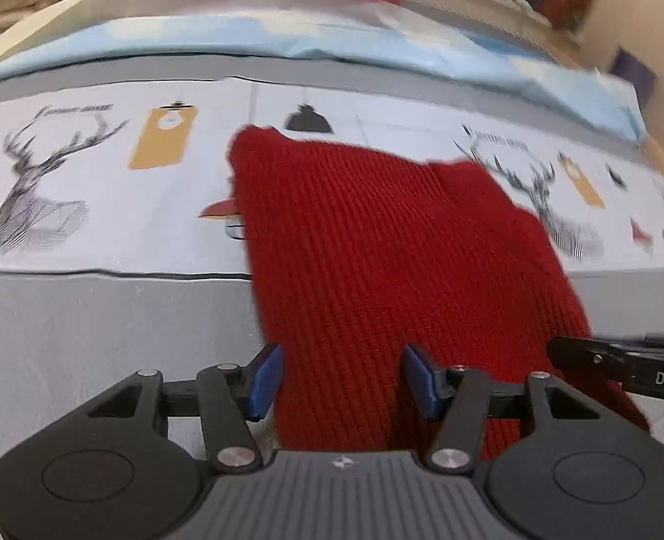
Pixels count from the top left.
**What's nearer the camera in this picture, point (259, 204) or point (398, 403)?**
It's point (398, 403).

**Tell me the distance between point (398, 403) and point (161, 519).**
Straight line: 12.3 cm.

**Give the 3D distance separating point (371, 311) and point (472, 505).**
They're about 13.6 cm apart.

